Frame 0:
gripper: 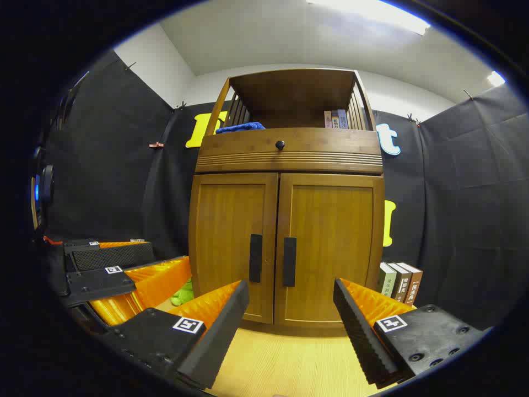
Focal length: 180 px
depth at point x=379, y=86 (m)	1.237
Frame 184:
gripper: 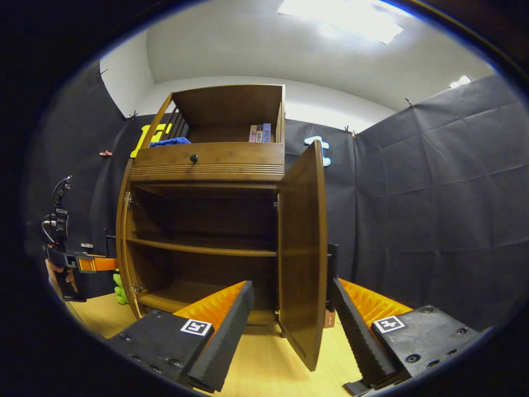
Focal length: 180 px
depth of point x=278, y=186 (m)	0.525
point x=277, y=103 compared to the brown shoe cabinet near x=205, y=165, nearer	brown shoe cabinet near x=205, y=165
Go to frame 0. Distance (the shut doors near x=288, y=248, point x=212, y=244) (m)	0.228
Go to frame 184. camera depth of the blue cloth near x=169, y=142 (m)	0.605
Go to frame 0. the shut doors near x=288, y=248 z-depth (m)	0.411
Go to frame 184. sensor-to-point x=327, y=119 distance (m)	1.541
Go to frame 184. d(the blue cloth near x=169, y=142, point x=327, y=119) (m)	1.523
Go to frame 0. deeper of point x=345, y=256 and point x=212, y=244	point x=212, y=244
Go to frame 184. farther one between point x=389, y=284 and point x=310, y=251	point x=389, y=284
